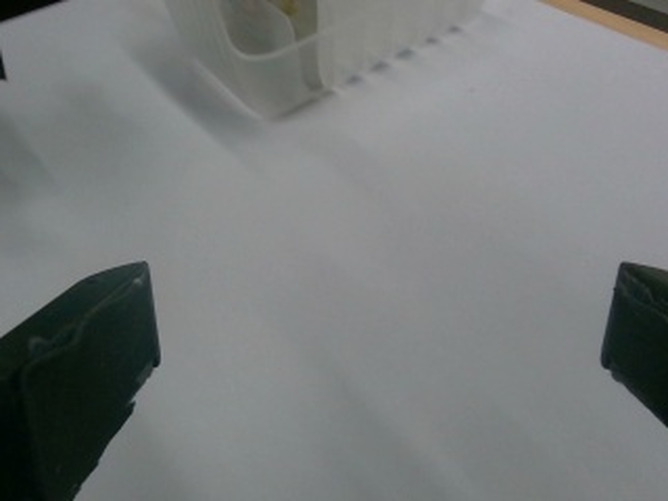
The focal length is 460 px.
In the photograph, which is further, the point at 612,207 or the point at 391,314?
the point at 612,207

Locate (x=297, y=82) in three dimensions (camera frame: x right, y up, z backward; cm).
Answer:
(-2.3, 10.5, -28.4)

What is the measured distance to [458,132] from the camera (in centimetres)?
28.7

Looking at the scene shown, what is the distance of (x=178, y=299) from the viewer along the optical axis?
0.231m

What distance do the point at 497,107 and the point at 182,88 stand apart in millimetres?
221

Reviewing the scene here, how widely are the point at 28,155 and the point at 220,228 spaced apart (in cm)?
15.3

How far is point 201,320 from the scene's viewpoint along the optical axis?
0.224m

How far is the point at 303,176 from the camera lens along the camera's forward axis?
0.274 meters

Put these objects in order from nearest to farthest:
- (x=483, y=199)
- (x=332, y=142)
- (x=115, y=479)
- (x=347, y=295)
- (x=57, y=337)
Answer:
(x=57, y=337), (x=115, y=479), (x=347, y=295), (x=483, y=199), (x=332, y=142)

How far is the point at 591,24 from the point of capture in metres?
0.347

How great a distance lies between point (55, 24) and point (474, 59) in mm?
357

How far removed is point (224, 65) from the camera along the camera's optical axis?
29.2cm

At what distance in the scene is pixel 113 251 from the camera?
25.1 cm

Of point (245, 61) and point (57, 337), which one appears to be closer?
point (57, 337)

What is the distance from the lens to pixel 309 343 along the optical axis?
0.214 m

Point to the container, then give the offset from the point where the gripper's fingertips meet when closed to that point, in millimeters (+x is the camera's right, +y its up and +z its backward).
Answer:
(316,51), offset (-21, 127, -163)

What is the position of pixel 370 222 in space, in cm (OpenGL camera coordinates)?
(2.0, 1.6, -25.1)

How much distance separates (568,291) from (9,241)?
0.303m
